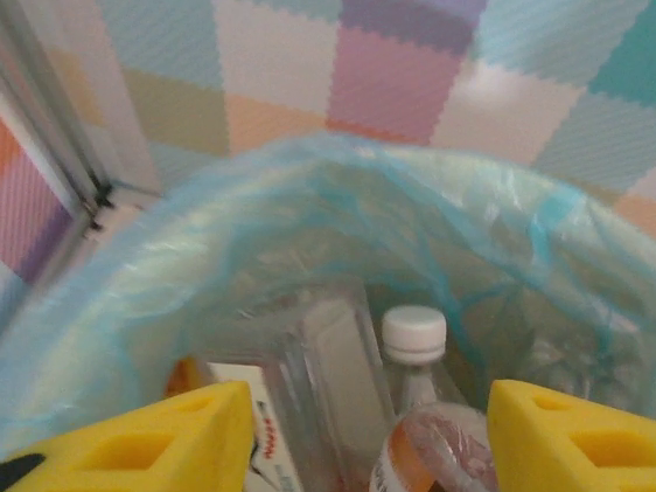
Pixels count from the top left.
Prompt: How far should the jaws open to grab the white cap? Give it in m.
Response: 0.031 m

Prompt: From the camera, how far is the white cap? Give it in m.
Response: 0.223 m

